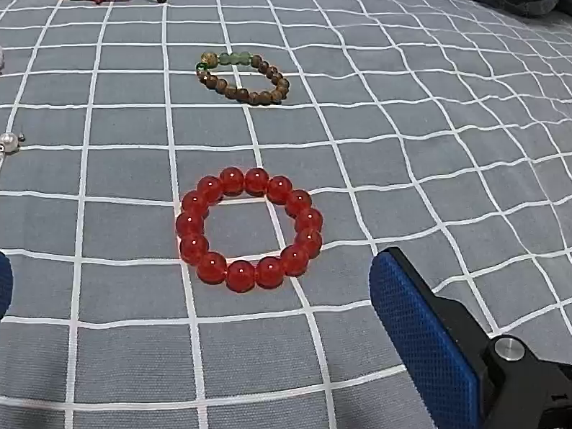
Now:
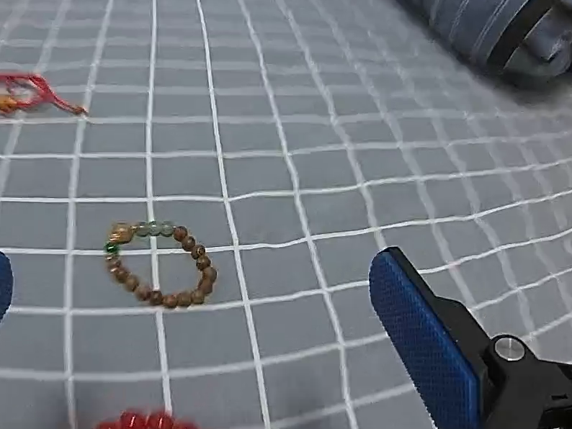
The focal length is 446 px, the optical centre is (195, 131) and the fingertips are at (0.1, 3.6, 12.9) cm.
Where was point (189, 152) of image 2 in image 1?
[255, 22]
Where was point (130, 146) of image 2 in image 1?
[207, 17]
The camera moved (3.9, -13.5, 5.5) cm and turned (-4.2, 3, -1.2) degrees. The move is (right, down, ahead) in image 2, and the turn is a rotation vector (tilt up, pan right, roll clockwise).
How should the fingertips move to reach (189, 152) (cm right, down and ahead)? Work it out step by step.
Match in image 1: (255, 22)
Lens distortion: small
Corrected for the turn = (255, 22) rotated by (4.2, -3, 1.2) degrees = (235, -12)
Disparity in y = -12 - 152 = -164 px
Pixels from centre = -12 - 131 = -143 px
Depth = (focal length * move down - pixels from centre * move ahead) / disparity = (446 * (-13.5) - (-143) * 5.5) / (-164) = (-6021 - (-786.5)) / (-164) = -5234.5 / (-164) = 31.9 cm
Right of the camera = (x - centre x) * depth / focal length = (189 - 195) * 31.9 / 446 = -0.4 cm
Down from the camera = (y - centre y) * depth / focal length = (152 - 131) * 31.9 / 446 = 1.5 cm
Offset = (right, down, depth) - fingertips = (-0.4, 1.5, 31.9) - (0.1, 3.6, 12.9) = (-0.5, -2.1, 19.0) cm
Between the fingers? no
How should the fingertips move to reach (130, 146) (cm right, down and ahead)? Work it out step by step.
Match in image 1: (207, 17)
Lens distortion: small
Corrected for the turn = (207, 17) rotated by (4.2, -3, 1.2) degrees = (186, -19)
Disparity in y = -19 - 146 = -165 px
Pixels from centre = -19 - 131 = -150 px
Depth = (focal length * move down - pixels from centre * move ahead) / disparity = (446 * (-13.5) - (-150) * 5.5) / (-165) = (-6021 - (-825)) / (-165) = -5196 / (-165) = 31.5 cm
Right of the camera = (x - centre x) * depth / focal length = (130 - 195) * 31.5 / 446 = -4.6 cm
Down from the camera = (y - centre y) * depth / focal length = (146 - 131) * 31.5 / 446 = 1.1 cm
Offset = (right, down, depth) - fingertips = (-4.6, 1.1, 31.5) - (0.1, 3.6, 12.9) = (-4.7, -2.5, 18.6) cm
Between the fingers? no
